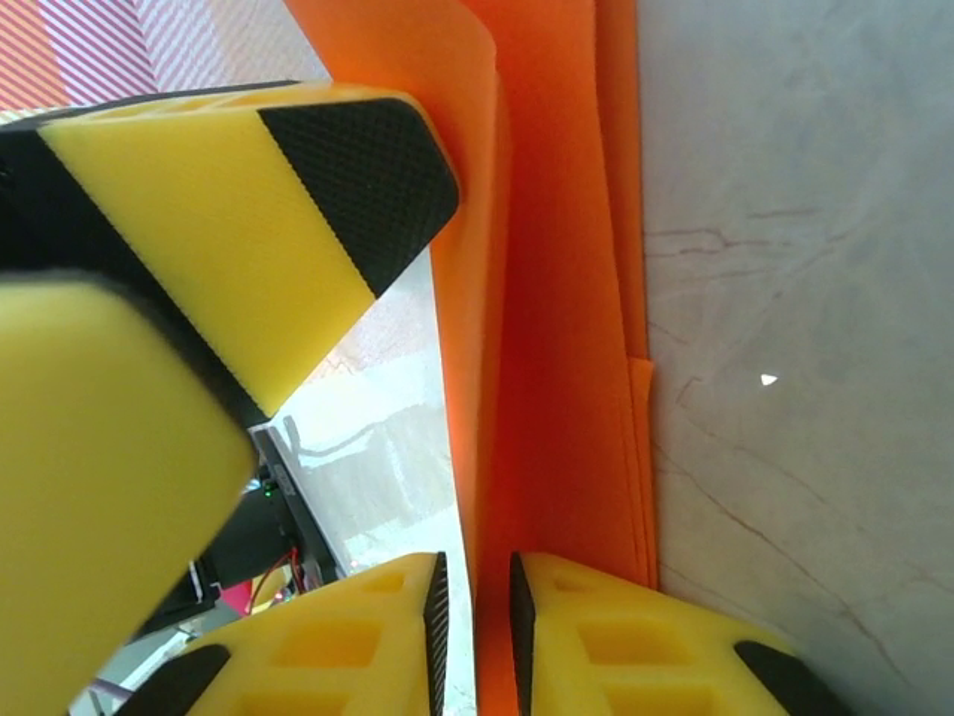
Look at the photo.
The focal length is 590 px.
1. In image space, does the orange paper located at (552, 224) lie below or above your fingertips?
Above.
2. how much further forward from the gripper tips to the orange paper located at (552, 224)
0.006m.
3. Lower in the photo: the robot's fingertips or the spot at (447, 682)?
The spot at (447, 682).
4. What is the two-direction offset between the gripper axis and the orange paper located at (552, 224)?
Right by 0.009m, up by 0.055m.
